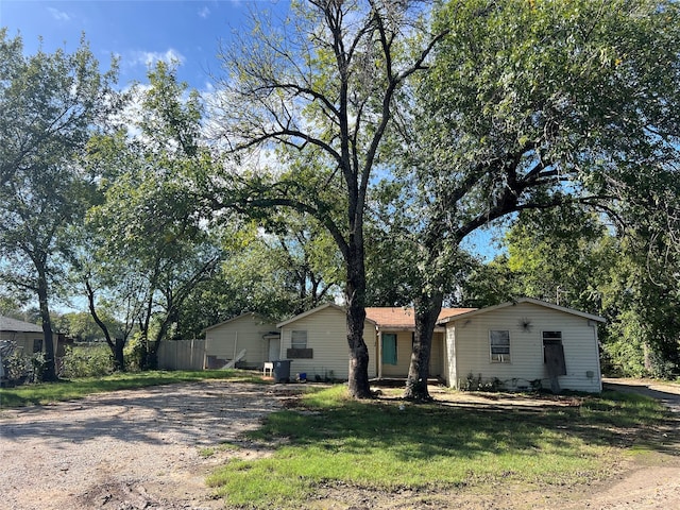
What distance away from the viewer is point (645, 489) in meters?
5.48

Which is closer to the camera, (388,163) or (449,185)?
(449,185)

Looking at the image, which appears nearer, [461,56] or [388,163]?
[461,56]

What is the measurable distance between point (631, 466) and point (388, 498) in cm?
393

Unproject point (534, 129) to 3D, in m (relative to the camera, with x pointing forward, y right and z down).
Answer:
(8.21, 3.49, -2.25)

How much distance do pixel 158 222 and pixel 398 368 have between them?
13529 millimetres

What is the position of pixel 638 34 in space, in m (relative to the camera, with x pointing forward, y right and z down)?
(8.21, 5.33, -3.94)

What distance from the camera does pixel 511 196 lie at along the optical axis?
11875 millimetres

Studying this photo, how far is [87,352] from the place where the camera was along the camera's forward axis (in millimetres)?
27406

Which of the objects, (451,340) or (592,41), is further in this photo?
(451,340)

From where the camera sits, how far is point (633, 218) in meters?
8.16

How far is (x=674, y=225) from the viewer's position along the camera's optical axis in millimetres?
7457

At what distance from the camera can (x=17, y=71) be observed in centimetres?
1711

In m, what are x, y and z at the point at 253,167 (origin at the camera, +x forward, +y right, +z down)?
(14.86, -2.80, -2.84)

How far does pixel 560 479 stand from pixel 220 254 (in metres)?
30.2

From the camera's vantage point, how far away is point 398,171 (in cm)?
1273

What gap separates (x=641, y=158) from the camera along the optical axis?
24.9ft

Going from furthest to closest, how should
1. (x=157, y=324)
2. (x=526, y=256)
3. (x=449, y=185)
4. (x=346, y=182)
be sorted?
(x=157, y=324) > (x=526, y=256) > (x=346, y=182) > (x=449, y=185)

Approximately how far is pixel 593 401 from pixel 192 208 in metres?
12.8

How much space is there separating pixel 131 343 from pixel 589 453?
95.3 ft

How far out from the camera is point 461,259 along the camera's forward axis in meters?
10.6

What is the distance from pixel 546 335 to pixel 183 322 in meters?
26.2

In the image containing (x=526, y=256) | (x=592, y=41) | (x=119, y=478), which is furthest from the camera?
(x=526, y=256)
